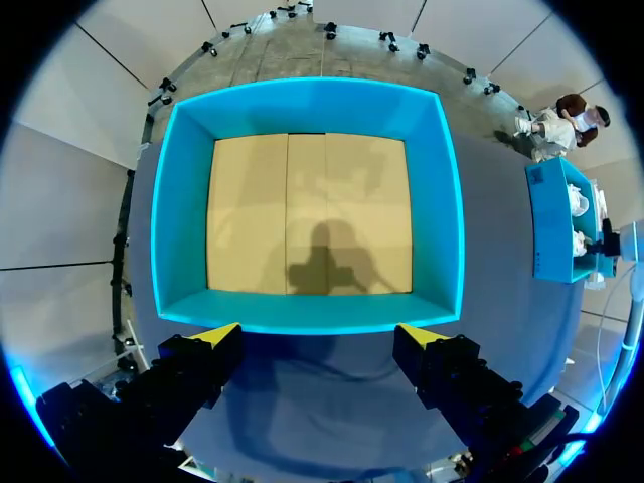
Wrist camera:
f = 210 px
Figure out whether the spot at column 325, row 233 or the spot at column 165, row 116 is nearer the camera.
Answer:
The spot at column 325, row 233 sits closer.
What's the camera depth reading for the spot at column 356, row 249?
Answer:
Approximately 0.340m.
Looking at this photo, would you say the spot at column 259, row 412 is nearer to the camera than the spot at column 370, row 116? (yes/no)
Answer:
No
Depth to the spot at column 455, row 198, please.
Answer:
Around 0.207m.
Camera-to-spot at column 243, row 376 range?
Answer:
0.342m from the camera.
